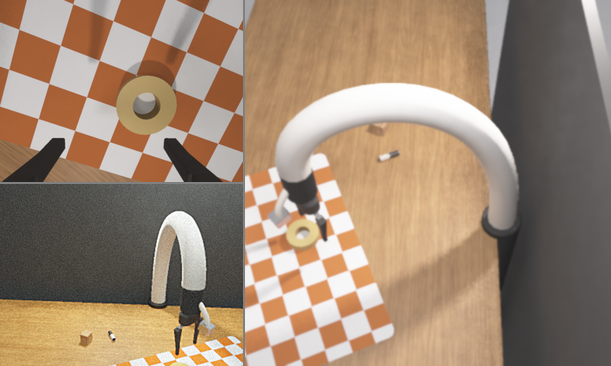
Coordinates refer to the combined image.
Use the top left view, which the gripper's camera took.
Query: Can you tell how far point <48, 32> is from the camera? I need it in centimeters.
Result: 14.8 cm
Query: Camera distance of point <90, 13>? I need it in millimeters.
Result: 147 mm
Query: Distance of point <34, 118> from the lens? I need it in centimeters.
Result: 16.4 cm
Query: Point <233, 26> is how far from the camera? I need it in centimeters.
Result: 15.6 cm
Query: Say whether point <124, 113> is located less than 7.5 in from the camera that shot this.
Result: yes
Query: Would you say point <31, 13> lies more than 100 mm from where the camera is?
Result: yes
